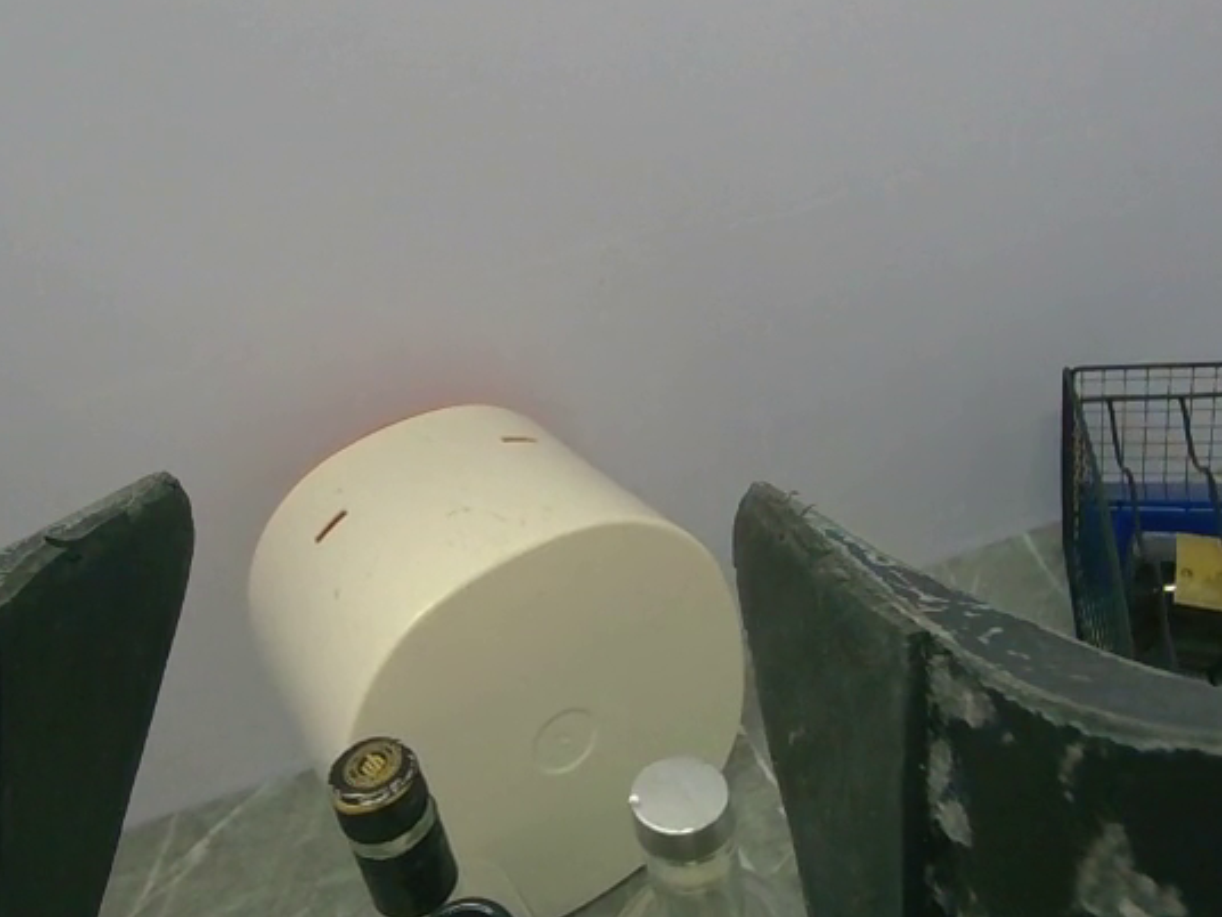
> A tight bounding box around the small black-capped bottle at pixel (377, 788) must grow to also include the silver cap at pixel (680, 794). Which side edge has to be pushed outward, the left or right one?
(1) left
(2) right
(2) right
> After a horizontal flip (left swapped with right), which half of the image would the small black-capped bottle at pixel (377, 788) be in, right or left?
(1) right
(2) left
(1) right
